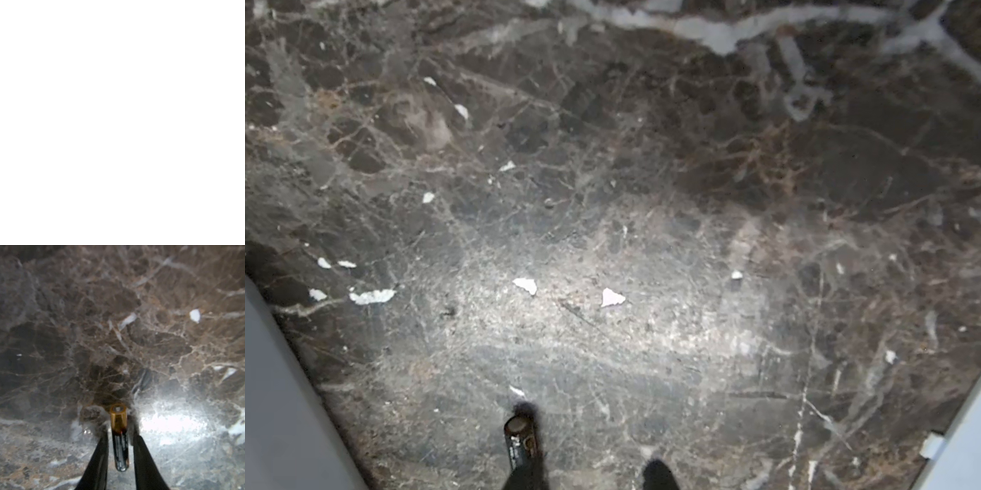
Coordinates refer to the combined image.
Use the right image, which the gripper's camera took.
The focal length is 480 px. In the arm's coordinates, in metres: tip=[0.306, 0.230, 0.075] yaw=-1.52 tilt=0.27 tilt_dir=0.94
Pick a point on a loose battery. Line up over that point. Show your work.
Loose battery: at (521, 438)
Where the gripper would land: (626, 326)
Offset right in the image ≈ -0.035 m
Offset up in the image ≈ -0.041 m
Image right, in the arm's axes = (cos(yaw), sin(yaw)) = (cos(-1.52), sin(-1.52)) = (0.051, -0.999)
Image up, in the arm's axes = (-sin(yaw), cos(yaw)) = (0.999, 0.051)
Move = offset right * image right + offset up * image up = -0.035 * (0.051, -0.999) + (-0.041) * (0.999, 0.051) = (-0.043, 0.033) m
Goal = tip + move = (0.306, 0.230) + (-0.043, 0.033) = (0.263, 0.263) m
Distance to move = sqrt((-0.043)^2 + 0.033^2) = 0.054 m
Lined up to begin with (within 0.02 m)? 0.054 >= 0.02, so no
